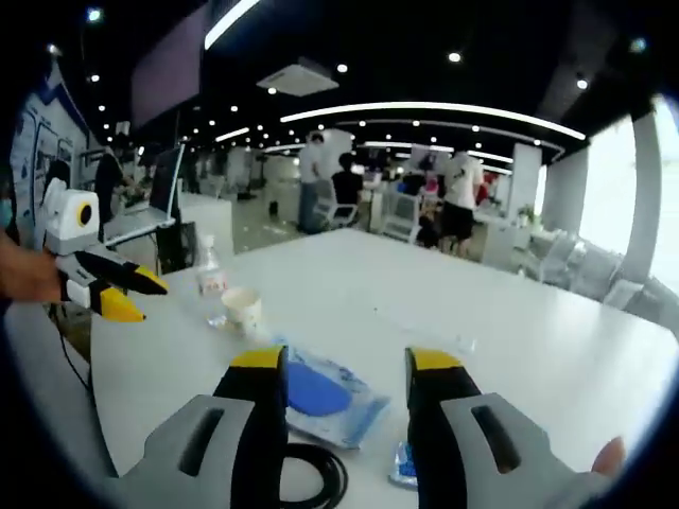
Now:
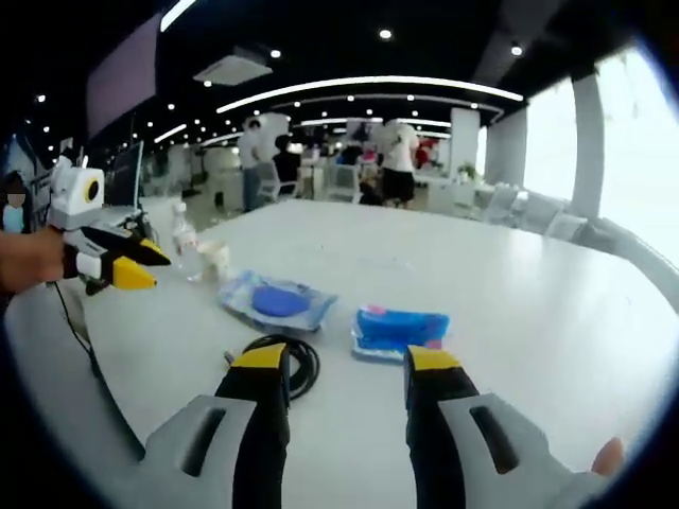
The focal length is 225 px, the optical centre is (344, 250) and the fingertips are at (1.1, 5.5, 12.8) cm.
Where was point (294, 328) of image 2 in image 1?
[326, 440]
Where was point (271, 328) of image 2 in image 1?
[297, 434]
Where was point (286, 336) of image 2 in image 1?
[314, 446]
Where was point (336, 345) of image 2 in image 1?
[373, 465]
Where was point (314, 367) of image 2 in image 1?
[340, 484]
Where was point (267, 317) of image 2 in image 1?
[296, 415]
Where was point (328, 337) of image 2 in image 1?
[365, 456]
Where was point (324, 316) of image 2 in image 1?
[366, 432]
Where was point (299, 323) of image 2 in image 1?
[334, 435]
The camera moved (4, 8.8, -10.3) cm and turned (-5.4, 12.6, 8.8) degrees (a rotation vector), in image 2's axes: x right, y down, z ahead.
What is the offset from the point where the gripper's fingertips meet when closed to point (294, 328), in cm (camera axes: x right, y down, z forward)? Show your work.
Match in image 1: (326, 440)
Lens distortion: too large to triangulate
Depth by eye ≈ 30.3 cm
Right of the camera ≈ -7.1 cm
Down from the camera ≈ 11.2 cm
From the fingertips = (right, down, depth) − fingertips = (-7.1, 11.2, 30.3) − (1.1, 5.5, 12.8) = (-8.2, 5.7, 17.5) cm
If I closed now, would that point be between the fingertips? no
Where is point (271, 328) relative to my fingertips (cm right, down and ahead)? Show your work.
Match in image 1: (297, 434)
Lens distortion: too large to triangulate
Depth by eye ≈ 32.2 cm
Right of the camera ≈ -11.3 cm
Down from the camera ≈ 12.2 cm
From the fingertips = (right, down, depth) − fingertips = (-11.3, 12.2, 32.2) − (1.1, 5.5, 12.8) = (-12.4, 6.7, 19.4) cm
If I closed now, would that point be between the fingertips? no
